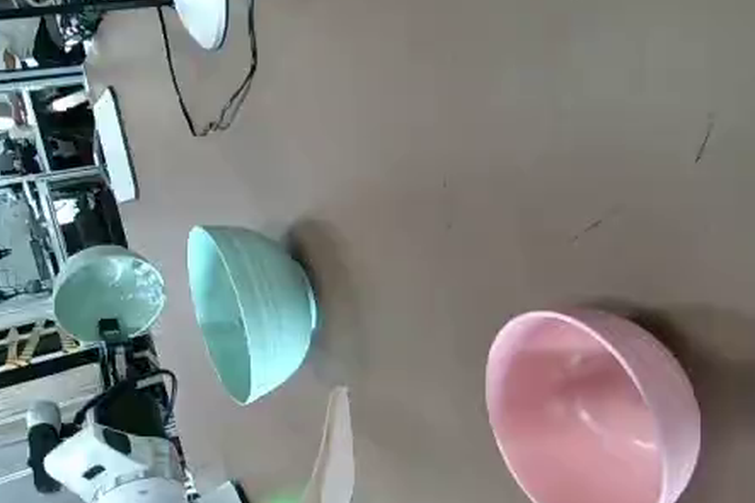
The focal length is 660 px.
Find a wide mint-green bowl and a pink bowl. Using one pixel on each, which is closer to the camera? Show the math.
Wide mint-green bowl: at (253, 294), depth ~ 62.8 cm
Pink bowl: at (588, 399), depth ~ 36.5 cm
Compare the depths: 36.5 < 62.8
Answer: pink bowl
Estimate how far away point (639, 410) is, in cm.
34.1
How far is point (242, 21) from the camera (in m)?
0.689
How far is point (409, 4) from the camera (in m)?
0.434
